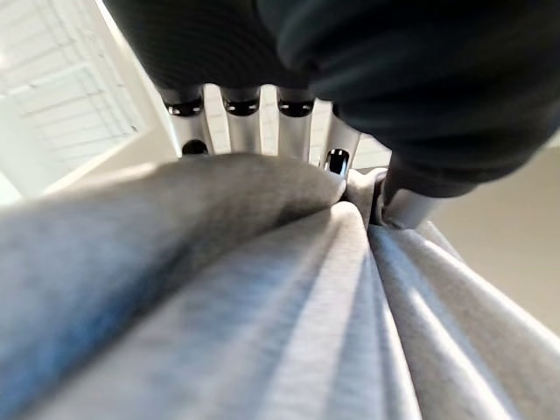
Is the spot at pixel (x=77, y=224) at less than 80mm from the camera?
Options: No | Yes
Yes
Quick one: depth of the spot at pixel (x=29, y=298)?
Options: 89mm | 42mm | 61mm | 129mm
42mm
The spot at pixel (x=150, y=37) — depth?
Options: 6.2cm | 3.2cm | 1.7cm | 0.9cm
6.2cm
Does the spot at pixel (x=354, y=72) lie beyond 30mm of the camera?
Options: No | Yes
Yes
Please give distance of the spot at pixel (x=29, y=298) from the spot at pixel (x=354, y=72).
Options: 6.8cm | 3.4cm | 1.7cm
6.8cm
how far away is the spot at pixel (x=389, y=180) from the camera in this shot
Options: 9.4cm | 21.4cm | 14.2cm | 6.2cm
9.4cm
